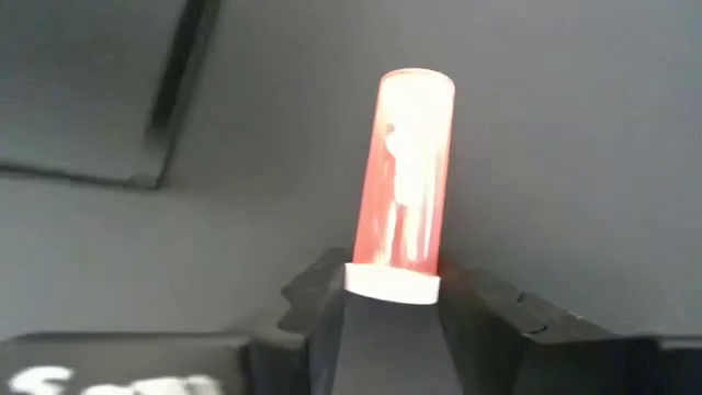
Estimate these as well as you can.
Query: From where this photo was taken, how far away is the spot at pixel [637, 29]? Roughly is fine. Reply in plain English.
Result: About 4 inches from the camera.
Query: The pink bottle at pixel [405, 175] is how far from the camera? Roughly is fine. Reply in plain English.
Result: It's roughly 4 inches from the lens.
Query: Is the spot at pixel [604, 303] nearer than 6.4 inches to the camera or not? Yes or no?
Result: yes
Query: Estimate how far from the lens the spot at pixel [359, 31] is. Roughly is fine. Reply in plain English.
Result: Approximately 5 inches.
